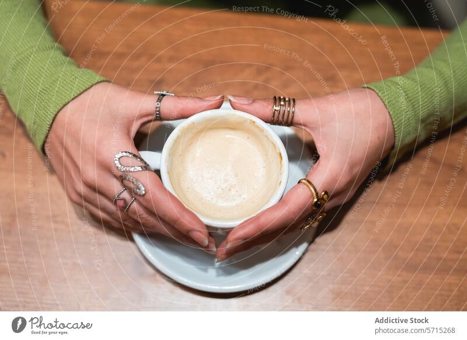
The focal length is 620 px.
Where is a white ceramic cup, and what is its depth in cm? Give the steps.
Location: (199, 119)
Edges: (140, 151), (288, 173)
Size in the image = sqrt((288 - 140)^2 + (173 - 151)^2) = 150 px
Physical size: about 10.4 cm
Depth = focal length * physical size / size in the image = 620 * 10.4 / 150 = 43.0 cm
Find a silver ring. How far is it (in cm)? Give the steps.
Location: (131, 168)
Edges: (113, 158), (153, 169)
Size in the image = sqrt((153 - 113)^2 + (169 - 158)^2) = 41 px
Physical size: about 2.9 cm
Depth = focal length * physical size / size in the image = 620 * 2.9 / 41 = 43.9 cm
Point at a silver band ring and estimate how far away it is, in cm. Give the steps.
Location: (159, 101)
Edges: (156, 120), (163, 90)
Size in the image = sqrt((163 - 156)^2 + (120 - 90)^2) = 31 px
Physical size: about 2.2 cm
Depth = focal length * physical size / size in the image = 620 * 2.2 / 31 = 44.0 cm
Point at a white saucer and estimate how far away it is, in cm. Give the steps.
Location: (238, 264)
Edges: (170, 277), (312, 163)
Size in the image = sqrt((312 - 170)^2 + (277 - 163)^2) = 182 px
Physical size: about 13.5 cm
Depth = focal length * physical size / size in the image = 620 * 13.5 / 182 = 46.0 cm
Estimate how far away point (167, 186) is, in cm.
42.8
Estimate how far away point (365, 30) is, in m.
0.545
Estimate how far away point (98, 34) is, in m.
0.527
